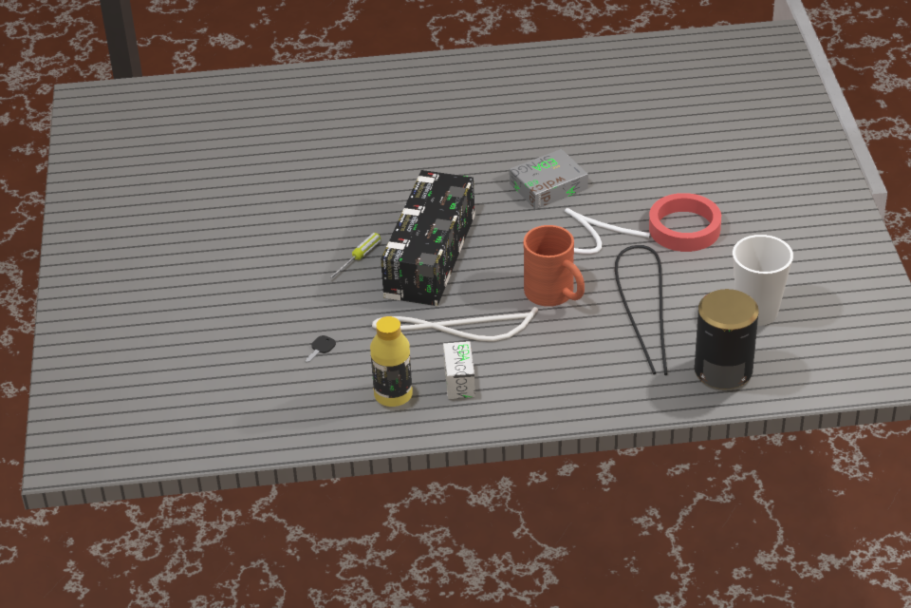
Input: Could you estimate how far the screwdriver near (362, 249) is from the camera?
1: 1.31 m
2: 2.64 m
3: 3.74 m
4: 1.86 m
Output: 2
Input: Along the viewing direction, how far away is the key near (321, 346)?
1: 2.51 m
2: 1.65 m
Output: 1
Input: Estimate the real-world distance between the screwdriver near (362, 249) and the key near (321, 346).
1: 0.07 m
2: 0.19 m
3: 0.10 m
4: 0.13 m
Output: 2
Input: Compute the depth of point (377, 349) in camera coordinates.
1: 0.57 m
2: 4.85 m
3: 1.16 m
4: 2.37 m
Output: 4
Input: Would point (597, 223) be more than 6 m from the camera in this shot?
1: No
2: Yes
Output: 1
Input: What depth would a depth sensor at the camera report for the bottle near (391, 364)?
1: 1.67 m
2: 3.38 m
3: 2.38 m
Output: 3
